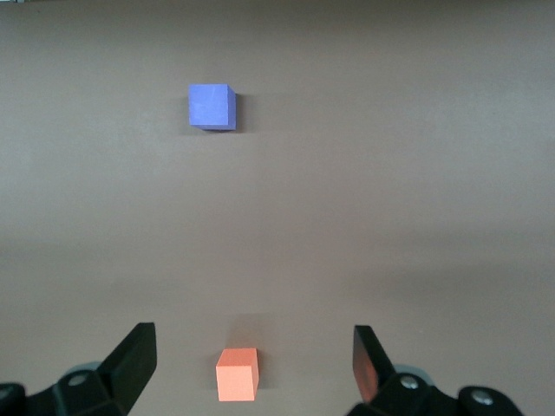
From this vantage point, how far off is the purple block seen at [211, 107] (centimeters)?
49.8
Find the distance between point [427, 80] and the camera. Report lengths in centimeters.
53.0
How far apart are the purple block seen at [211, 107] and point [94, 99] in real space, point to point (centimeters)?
22.6
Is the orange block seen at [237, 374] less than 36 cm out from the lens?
no
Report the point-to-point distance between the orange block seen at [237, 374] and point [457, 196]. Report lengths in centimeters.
46.9
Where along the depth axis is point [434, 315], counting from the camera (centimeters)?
57.8
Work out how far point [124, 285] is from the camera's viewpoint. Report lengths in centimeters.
60.5
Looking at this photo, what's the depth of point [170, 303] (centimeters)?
60.4
